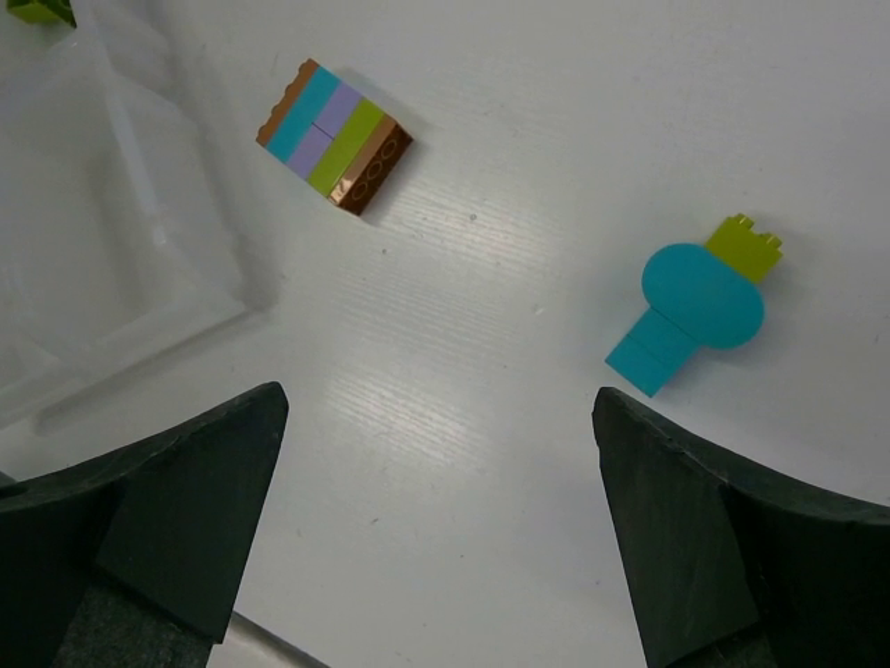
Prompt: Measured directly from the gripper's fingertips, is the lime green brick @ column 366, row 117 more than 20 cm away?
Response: Yes.

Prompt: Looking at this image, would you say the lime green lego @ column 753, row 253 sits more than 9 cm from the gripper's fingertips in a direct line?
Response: Yes.

